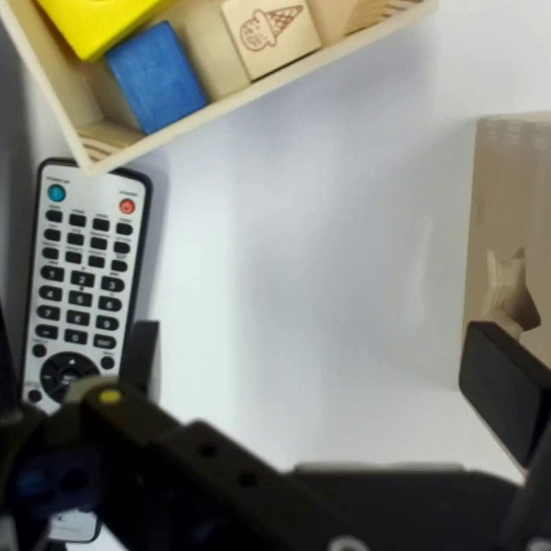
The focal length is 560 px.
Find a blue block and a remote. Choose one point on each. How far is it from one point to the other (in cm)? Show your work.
Blue block: pixel (155, 76), depth ≈ 23.2 cm
Remote: pixel (85, 284), depth ≈ 25.7 cm
Difference in the image plane ≈ 9.3 cm
Depth difference = 25.7 - 23.2 = 2.5 cm
Total distance = sqrt(difference in the image plane^2 + depth difference^2) = sqrt(9.3^2 + 2.5^2) = 9.6 cm
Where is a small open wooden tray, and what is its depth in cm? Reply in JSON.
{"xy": [261, 86], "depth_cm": 19.5}
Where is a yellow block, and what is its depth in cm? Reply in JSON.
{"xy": [100, 24], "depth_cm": 21.7}
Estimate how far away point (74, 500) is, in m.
0.115
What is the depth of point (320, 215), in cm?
26.6
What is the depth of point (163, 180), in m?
0.262
